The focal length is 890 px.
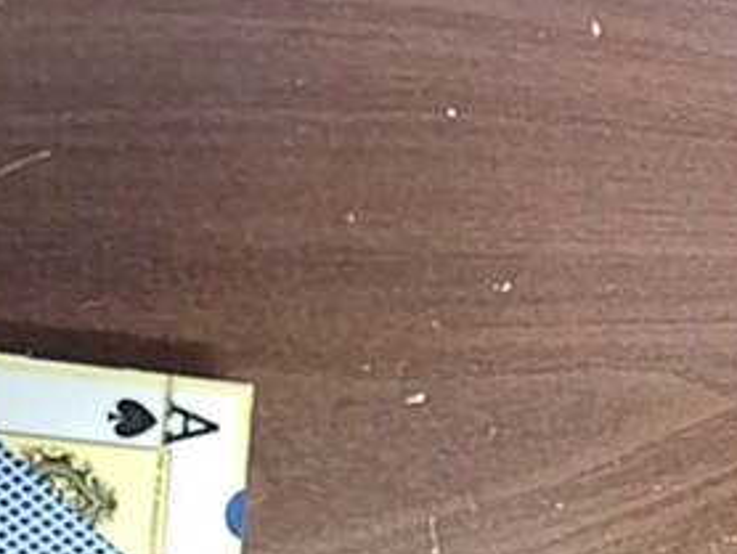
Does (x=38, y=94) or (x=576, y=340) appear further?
(x=576, y=340)

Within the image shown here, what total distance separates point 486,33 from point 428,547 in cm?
17.0

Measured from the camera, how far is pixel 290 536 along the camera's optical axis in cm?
23.4

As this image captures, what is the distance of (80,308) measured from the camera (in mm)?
224

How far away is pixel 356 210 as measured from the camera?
26.3 cm

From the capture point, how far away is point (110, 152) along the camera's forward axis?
0.24 metres

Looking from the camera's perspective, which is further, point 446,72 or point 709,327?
point 709,327

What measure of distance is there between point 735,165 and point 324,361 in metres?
0.19

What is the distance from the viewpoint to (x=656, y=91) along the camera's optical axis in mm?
325

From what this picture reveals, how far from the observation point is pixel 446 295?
0.883 ft

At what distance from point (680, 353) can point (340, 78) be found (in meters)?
0.15

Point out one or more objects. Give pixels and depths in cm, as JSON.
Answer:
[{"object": "blue-backed card deck", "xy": [59, 489], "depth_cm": 19.4}]

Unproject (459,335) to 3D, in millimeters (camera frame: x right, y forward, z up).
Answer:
(28, 268, -18)

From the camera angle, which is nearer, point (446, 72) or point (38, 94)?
point (38, 94)

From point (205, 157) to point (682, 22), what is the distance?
21.1 cm

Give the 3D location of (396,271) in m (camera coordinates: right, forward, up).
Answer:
(0.008, 0.264, 0.002)

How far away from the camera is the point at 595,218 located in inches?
11.78

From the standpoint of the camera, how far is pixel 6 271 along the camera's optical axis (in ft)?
0.72
